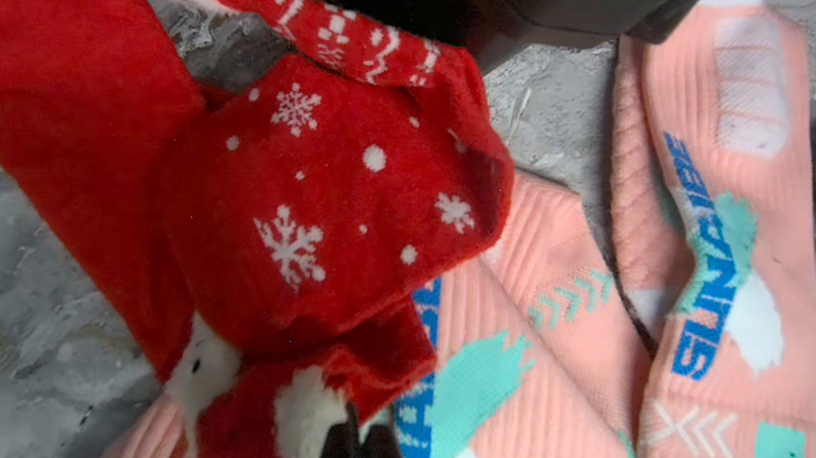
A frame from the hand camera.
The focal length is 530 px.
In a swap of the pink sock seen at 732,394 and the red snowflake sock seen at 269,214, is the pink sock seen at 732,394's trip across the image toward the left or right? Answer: left
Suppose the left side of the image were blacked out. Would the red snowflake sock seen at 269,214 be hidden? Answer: yes
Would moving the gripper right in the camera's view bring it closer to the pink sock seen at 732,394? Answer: yes
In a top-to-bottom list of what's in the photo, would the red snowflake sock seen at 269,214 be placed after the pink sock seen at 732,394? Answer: no
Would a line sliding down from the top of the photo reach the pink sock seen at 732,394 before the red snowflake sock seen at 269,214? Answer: no
